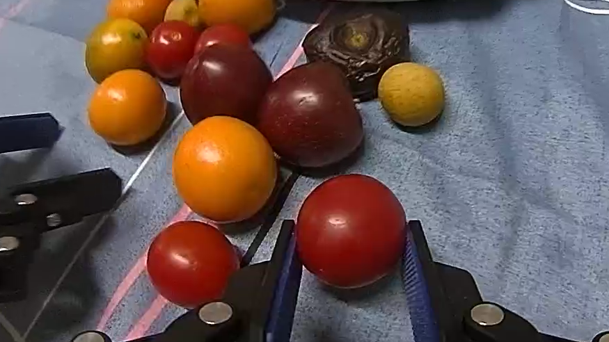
foreground pick, the small yellow-tan round fruit at <410, 92> vs the orange at <224, 167>	orange
the small yellow-tan round fruit at <410, 92> width, estimated (inches)	1
d(the orange at <224, 167>, the small yellow-tan round fruit at <410, 92>) (inches)	3
